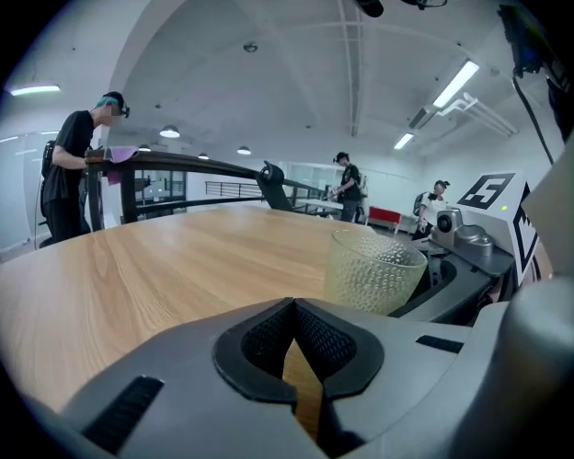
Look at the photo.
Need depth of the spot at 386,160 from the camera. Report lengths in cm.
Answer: 407.4 cm
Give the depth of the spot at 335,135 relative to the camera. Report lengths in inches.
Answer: 173.6 in
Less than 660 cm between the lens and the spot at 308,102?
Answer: yes
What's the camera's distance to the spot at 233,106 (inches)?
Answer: 124.8 in
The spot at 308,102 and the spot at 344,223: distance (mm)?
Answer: 4117 mm
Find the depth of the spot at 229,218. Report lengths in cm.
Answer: 51.7 cm
